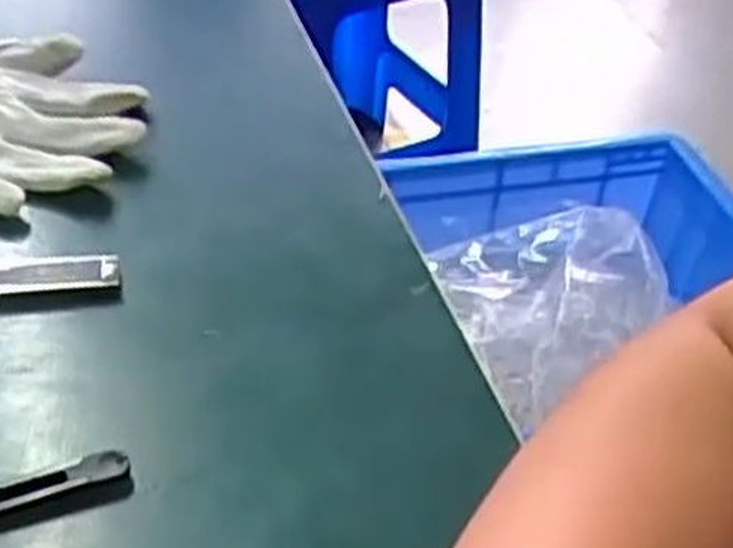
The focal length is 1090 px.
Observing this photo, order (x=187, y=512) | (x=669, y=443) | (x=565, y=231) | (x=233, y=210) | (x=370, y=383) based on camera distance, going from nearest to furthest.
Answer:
1. (x=669, y=443)
2. (x=187, y=512)
3. (x=370, y=383)
4. (x=233, y=210)
5. (x=565, y=231)

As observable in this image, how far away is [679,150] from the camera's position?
855mm

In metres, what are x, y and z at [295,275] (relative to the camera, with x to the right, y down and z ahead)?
(-0.026, 0.001, 0.404)

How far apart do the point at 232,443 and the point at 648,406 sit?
0.419ft

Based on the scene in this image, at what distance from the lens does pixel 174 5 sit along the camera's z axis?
57.4 cm

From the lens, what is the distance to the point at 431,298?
1.306 feet

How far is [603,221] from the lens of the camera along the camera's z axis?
0.82 metres

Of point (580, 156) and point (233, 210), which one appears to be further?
point (580, 156)

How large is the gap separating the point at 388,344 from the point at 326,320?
25 millimetres

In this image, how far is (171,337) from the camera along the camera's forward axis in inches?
14.90

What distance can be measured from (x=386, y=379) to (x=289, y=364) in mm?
33

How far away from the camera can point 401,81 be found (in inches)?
62.69

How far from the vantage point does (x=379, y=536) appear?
31.9 cm

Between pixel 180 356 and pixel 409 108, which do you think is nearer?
pixel 180 356

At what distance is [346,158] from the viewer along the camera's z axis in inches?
17.77

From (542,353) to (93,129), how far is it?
0.43 metres

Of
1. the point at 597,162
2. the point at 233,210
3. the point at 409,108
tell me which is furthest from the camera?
the point at 409,108

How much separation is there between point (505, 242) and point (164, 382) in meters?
0.49

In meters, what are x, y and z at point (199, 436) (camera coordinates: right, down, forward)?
(-0.053, 0.052, 0.344)

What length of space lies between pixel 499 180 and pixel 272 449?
560 mm

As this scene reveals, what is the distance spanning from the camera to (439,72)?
1.53 m

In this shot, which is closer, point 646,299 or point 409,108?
point 646,299

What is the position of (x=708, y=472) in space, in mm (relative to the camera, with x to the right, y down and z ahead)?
(84, 49, 274)
